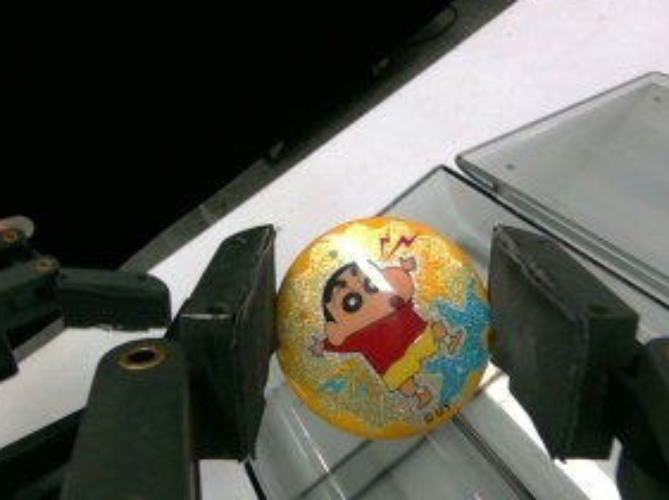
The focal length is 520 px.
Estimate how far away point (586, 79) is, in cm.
26.8
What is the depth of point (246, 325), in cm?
7.0
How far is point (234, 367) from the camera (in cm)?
6.7
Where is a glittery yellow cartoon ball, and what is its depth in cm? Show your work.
Location: (382, 315)
Endpoints: (383, 217), (383, 436)
Span in the image = 436 - 217 = 219 px
Physical span ≈ 3.8 cm
Distance = focal length × physical span / span in the image = 520 × 3.8 / 219 = 9.0 cm
